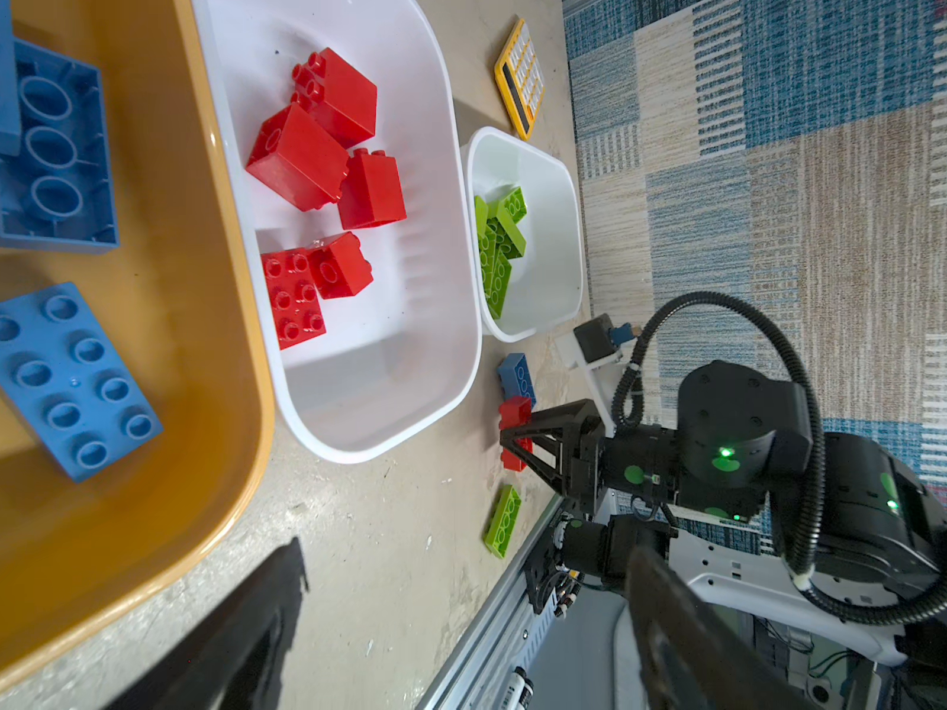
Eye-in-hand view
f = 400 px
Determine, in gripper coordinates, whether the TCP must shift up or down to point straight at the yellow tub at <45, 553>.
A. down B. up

A. down

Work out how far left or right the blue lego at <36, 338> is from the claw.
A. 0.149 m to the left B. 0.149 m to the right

A. 0.149 m to the left

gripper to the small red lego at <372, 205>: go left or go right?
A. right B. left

B. left

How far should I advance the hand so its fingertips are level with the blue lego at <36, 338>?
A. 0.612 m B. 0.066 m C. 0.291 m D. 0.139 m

B. 0.066 m

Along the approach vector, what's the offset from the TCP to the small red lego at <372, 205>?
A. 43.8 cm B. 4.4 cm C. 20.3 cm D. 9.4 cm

C. 20.3 cm

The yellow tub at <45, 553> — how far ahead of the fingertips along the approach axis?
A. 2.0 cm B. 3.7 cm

B. 3.7 cm

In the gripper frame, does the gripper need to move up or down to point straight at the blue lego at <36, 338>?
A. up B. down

A. up

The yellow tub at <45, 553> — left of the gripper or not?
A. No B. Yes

B. Yes

